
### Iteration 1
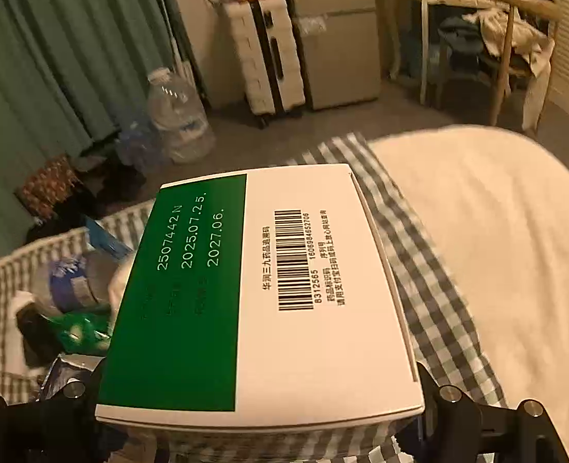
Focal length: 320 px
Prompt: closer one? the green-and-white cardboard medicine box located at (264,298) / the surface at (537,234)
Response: The green-and-white cardboard medicine box located at (264,298)

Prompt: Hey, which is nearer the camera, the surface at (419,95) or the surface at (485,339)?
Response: The surface at (485,339)

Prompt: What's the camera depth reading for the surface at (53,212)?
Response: 49.2 inches


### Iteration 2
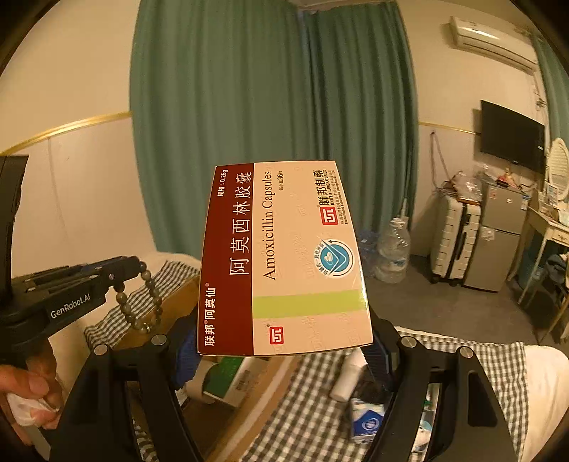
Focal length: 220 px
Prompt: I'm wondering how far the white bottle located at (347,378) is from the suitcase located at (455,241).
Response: 53.9 inches


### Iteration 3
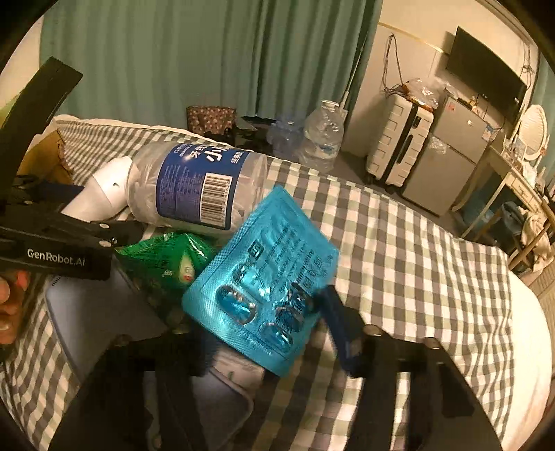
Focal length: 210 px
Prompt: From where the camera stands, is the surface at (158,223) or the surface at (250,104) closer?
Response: The surface at (158,223)


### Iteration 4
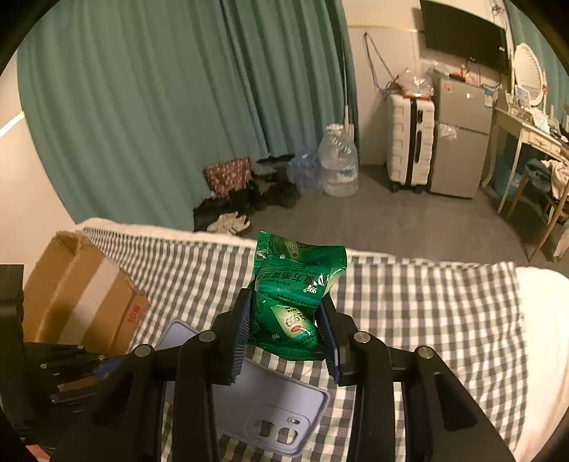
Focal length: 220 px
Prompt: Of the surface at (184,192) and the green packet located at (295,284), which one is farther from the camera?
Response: The surface at (184,192)

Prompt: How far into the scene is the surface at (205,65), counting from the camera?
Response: 42.3 inches

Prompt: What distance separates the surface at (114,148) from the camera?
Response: 27.3 inches

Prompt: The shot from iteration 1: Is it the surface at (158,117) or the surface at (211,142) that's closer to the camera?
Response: The surface at (158,117)

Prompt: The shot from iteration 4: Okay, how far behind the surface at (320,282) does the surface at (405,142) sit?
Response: 37.0 inches

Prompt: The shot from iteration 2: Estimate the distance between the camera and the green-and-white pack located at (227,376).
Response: 10.6 inches

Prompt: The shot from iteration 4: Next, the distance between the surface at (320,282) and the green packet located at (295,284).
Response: 0.5 inches

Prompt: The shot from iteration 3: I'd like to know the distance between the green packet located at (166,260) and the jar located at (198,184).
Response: 1.6 inches

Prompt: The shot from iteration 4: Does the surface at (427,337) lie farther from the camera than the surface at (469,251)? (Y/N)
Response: N

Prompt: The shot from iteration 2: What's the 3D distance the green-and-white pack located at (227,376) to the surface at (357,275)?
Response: 11.2 inches

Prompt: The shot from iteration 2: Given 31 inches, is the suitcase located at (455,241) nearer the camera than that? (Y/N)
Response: N

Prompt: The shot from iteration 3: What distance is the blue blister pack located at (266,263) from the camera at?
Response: 3.7 inches

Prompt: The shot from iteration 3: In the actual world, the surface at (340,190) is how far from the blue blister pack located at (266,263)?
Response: 4.5 inches

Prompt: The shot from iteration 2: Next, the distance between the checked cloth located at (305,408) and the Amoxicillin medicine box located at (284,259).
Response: 12.7 inches

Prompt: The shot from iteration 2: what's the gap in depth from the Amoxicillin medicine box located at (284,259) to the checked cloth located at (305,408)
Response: 7.2 inches

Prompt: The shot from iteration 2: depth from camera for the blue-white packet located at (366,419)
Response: 8.6 inches

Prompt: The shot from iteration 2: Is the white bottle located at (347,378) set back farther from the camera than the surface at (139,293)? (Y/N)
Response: N

